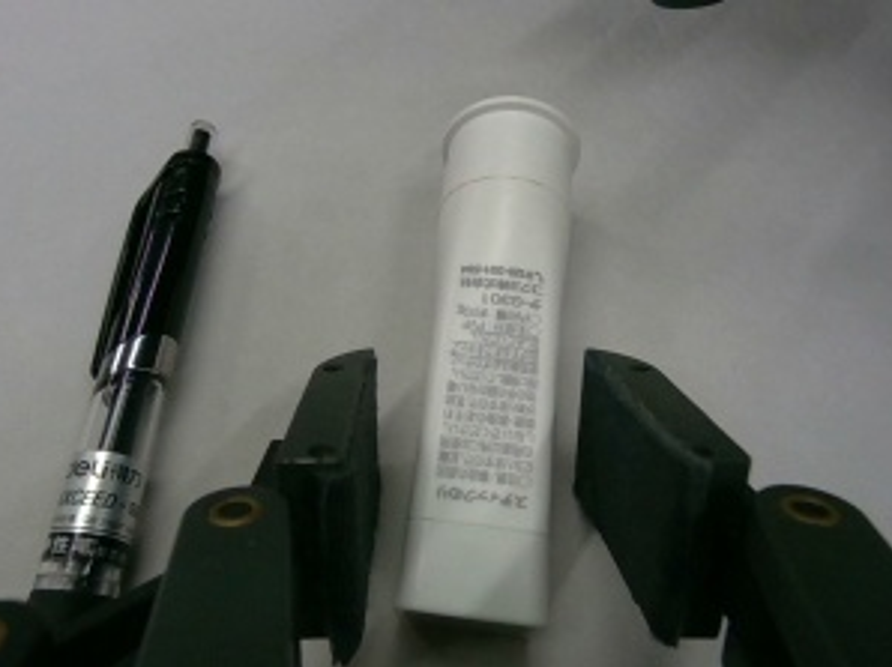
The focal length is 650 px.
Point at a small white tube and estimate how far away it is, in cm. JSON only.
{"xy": [474, 572], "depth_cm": 8.4}
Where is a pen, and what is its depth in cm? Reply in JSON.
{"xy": [136, 351], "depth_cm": 11.2}
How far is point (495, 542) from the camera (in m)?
0.086
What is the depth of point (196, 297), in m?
0.129
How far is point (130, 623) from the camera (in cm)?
6.1
